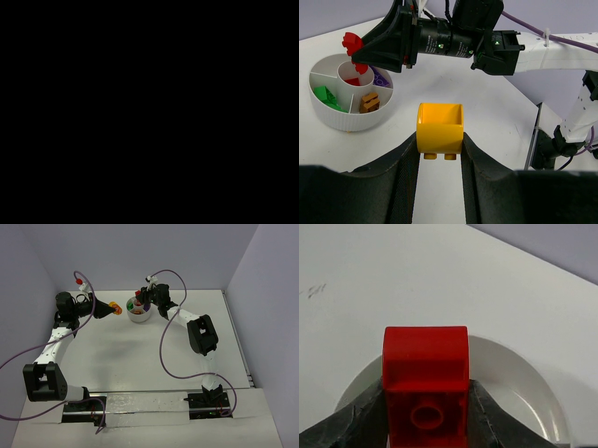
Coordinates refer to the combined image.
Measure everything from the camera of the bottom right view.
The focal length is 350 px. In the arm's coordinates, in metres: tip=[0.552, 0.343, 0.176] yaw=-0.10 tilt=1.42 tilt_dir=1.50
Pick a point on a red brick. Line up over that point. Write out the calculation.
Red brick: pixel (425, 386)
Spot straight below the gripper: (427, 387)
Error right in the image ≈ 0.005 m
Error up in the image ≈ -0.010 m
Image right, in the arm's axes = (cos(yaw), sin(yaw)) = (cos(-0.10), sin(-0.10)) = (0.995, -0.100)
Image up, in the arm's axes = (-sin(yaw), cos(yaw)) = (0.100, 0.995)
Move = error right * image right + error up * image up = 0.005 * (0.995, -0.100) + (-0.010) * (0.100, 0.995) = (0.004, -0.010) m
New position = tip + move = (0.552, 0.343) + (0.004, -0.010) = (0.556, 0.333) m
Distance to move = sqrt(0.004^2 + (-0.010)^2) = 0.011 m
Already lined up (within 0.02 m)? 0.011 < 0.02, so yes
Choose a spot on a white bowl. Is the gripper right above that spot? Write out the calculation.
White bowl: pixel (526, 390)
Spot straight below the gripper: (427, 387)
Error right in the image ≈ 0.045 m
Error up in the image ≈ 0.039 m
Image right, in the arm's axes = (cos(yaw), sin(yaw)) = (cos(-0.10), sin(-0.10)) = (0.995, -0.100)
Image up, in the arm's axes = (-sin(yaw), cos(yaw)) = (0.100, 0.995)
Move = error right * image right + error up * image up = 0.045 * (0.995, -0.100) + 0.039 * (0.100, 0.995) = (0.049, 0.034) m
New position = tip + move = (0.552, 0.343) + (0.049, 0.034) = (0.601, 0.377) m
Distance to move = sqrt(0.049^2 + 0.034^2) = 0.060 m
Lined up (within 0.02 m)? 0.060 >= 0.02, so no
